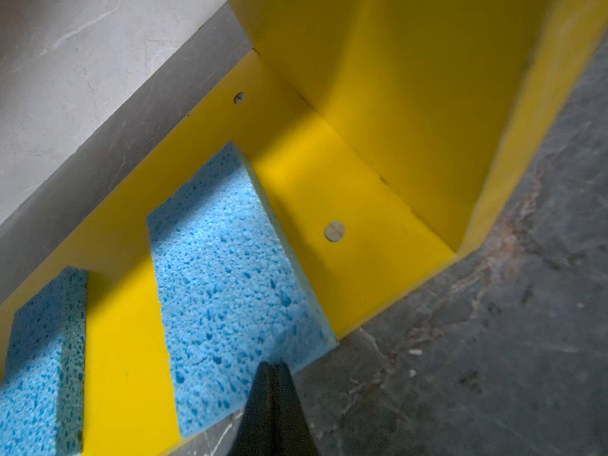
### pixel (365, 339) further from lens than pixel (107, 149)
No

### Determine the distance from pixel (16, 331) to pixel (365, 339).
25.5 cm

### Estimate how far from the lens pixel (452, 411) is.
9.4 cm

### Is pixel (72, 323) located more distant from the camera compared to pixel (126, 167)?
No

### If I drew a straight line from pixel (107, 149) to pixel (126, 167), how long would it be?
6.6 cm

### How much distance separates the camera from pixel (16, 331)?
17.3 cm

